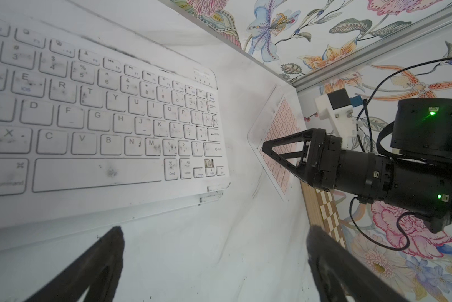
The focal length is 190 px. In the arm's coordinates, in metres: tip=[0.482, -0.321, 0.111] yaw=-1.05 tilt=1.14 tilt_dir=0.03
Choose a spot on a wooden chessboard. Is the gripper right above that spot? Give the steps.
Wooden chessboard: at (327, 212)
Going straight down, the gripper lands at: (133, 234)
Error right in the picture: about 0.417 m
Error up in the picture: about 0.036 m
Picture right, in the arm's axes = (cos(yaw), sin(yaw)) = (cos(-1.05), sin(-1.05)) = (0.498, -0.867)
Picture up, in the arm's axes = (-sin(yaw), cos(yaw)) = (0.867, 0.498)
Move = error right * picture right + error up * picture up = 0.417 * (0.498, -0.867) + 0.036 * (0.867, 0.498) = (0.239, -0.344) m
Target = tip + move = (0.482, -0.321) + (0.239, -0.344) = (0.721, -0.665) m
Length of the move = sqrt(0.239^2 + (-0.344)^2) = 0.419 m
Lined up (within 0.02 m)? 0.419 >= 0.02, so no
